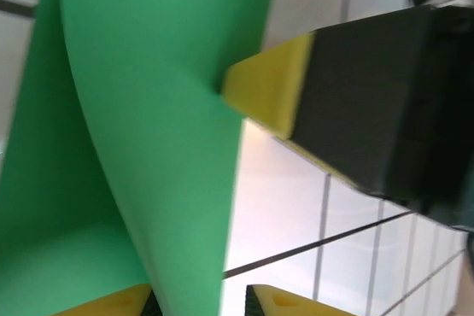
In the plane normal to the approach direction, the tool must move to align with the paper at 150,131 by twenty millimetres left and thirty-one millimetres up.
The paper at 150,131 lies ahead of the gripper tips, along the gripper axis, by fifty-two millimetres.
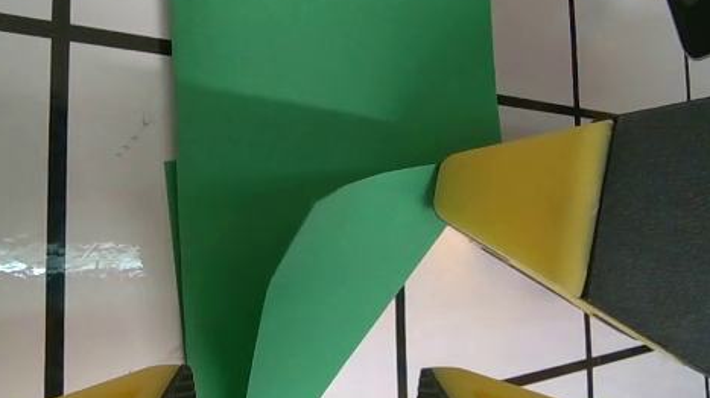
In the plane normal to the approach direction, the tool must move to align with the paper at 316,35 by three millimetres right and thirty-two millimetres up.
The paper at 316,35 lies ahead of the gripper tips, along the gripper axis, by one hundred three millimetres.
